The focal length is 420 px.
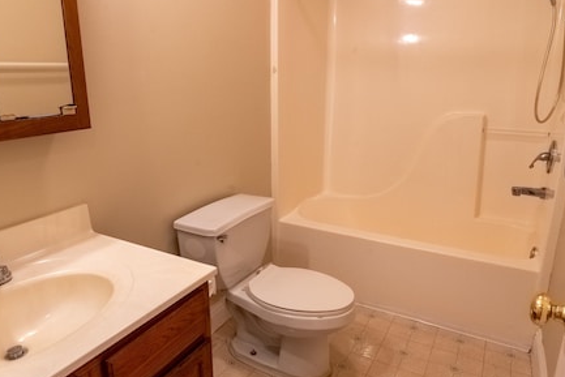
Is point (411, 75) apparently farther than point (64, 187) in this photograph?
Yes

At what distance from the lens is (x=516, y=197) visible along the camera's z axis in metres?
2.61

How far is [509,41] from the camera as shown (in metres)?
2.46

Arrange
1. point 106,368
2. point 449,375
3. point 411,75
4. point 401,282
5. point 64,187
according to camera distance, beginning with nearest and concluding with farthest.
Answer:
point 106,368, point 64,187, point 449,375, point 401,282, point 411,75

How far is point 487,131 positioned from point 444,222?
2.11 feet

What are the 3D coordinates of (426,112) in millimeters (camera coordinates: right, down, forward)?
(938, -497, 2749)

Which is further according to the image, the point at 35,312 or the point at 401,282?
the point at 401,282

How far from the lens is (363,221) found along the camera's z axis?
3.01 meters

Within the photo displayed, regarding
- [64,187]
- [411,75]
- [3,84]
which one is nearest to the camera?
[3,84]

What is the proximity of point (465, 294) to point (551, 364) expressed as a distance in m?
0.52

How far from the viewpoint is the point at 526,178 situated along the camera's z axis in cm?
256

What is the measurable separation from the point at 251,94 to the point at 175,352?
55.9 inches

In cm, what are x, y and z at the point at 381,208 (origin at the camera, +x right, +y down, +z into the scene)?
(70, 14, 298)

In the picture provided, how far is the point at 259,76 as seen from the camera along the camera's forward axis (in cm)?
224

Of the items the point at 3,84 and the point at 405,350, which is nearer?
the point at 3,84

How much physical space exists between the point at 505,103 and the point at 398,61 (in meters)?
0.70

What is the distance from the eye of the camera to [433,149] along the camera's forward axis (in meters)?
2.76

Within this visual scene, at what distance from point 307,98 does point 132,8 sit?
4.67 ft

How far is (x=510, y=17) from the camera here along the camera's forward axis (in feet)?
7.98

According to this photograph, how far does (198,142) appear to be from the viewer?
1889 millimetres

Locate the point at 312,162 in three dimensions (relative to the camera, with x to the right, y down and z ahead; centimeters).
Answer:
(21, -18, 293)

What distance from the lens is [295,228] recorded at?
2511 millimetres

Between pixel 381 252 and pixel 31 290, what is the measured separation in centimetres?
171
